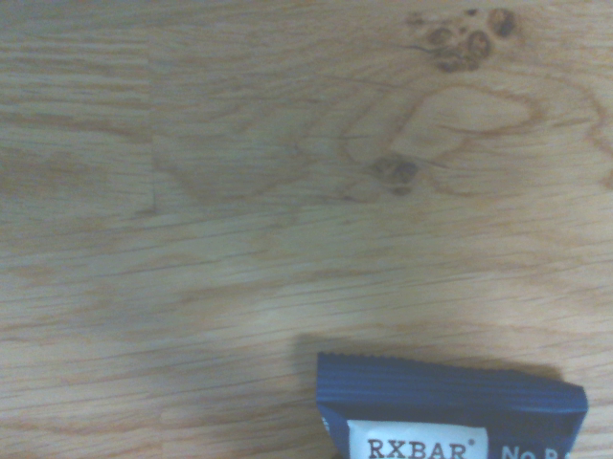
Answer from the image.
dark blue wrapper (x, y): (450, 411)
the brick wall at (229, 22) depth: no brick wall visible
